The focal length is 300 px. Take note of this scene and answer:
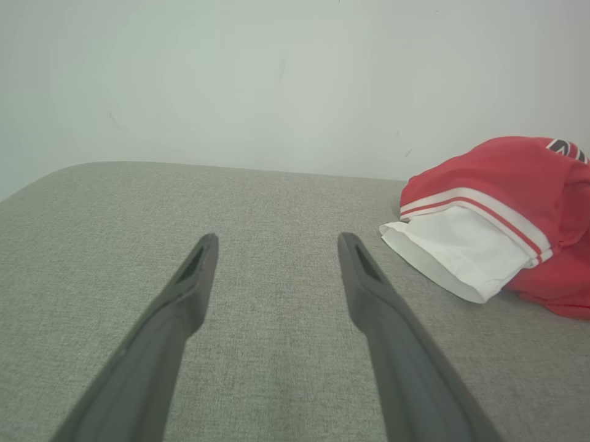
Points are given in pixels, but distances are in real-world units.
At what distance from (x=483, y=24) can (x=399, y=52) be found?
14.8 centimetres

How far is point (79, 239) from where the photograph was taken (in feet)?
0.85

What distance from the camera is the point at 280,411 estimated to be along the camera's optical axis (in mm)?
160

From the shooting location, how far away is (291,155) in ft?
2.00

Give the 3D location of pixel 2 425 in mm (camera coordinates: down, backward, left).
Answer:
(110, -134, 157)

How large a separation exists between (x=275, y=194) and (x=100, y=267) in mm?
206

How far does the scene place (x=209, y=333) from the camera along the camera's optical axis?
193mm

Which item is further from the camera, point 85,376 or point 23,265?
point 23,265

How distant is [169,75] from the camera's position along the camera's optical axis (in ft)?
1.73

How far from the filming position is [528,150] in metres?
0.24

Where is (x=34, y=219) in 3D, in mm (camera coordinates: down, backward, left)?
(-2, -283, 272)

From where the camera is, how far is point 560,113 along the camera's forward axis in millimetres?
598

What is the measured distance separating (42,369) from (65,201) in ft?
0.73

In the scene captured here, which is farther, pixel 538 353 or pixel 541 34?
pixel 541 34

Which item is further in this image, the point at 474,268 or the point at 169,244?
the point at 169,244

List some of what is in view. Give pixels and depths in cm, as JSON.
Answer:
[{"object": "garment", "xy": [526, 228], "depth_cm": 23.0}]

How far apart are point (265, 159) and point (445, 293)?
44.9cm

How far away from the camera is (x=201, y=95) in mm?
548
